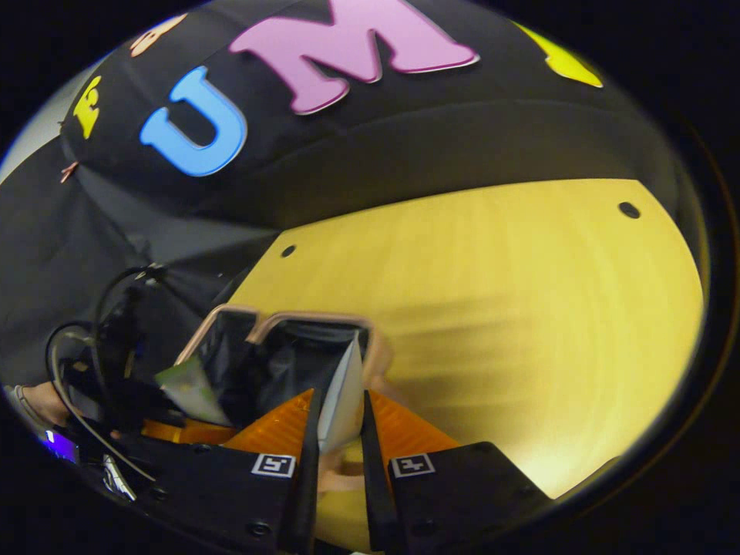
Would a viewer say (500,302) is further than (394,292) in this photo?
No

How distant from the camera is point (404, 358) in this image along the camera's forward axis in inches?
13.56

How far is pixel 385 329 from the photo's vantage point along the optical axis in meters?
0.396

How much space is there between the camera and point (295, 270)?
62.8cm

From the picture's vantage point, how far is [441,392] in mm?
282

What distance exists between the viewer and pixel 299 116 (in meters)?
0.401

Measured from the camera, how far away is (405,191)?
1.896 feet

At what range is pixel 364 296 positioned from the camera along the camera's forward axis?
463 mm

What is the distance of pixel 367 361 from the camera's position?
255 millimetres

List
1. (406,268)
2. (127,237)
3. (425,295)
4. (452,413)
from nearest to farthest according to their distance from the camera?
(452,413) < (425,295) < (406,268) < (127,237)

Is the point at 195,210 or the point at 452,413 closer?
the point at 452,413

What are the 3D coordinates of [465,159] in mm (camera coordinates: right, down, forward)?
(217, -289, 455)

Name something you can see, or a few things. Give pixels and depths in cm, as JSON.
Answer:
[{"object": "light yellowish wood-grain tabletop", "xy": [496, 293], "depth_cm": 35.0}, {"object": "small tube", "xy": [340, 401], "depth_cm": 10.5}]

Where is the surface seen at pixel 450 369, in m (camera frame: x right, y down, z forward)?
(0.113, 0.139, 0.301)

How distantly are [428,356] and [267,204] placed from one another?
2.063 ft

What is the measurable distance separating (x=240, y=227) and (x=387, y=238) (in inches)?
20.56

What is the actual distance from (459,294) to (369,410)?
30.9 cm

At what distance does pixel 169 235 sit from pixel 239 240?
0.918 ft
